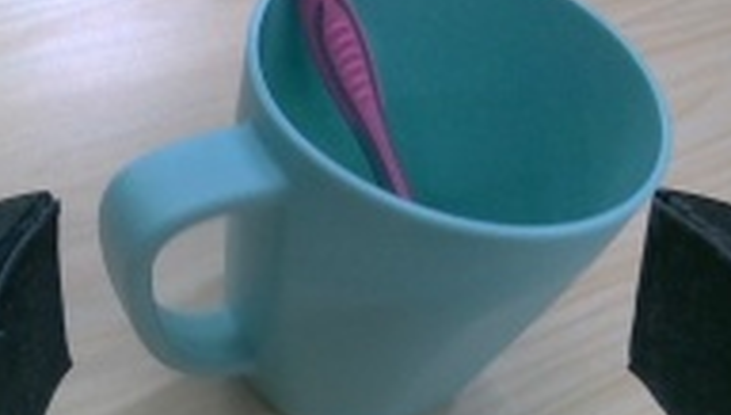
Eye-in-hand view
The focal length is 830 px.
- Is point [553, 386] nearer the camera than the mug near [454, 249], or is it the reverse?
- Looks like the mug near [454, 249].
- Can you tell how far point [515, 173] is from the camera (inches)?
- Depth: 8.6 in.
- Quick one: point [127, 329] or point [218, 74], which is farther out from the camera?
- I'd go with point [218, 74].
- How far back from the lens is point [165, 17] (inches)?
- That's 12.3 in.
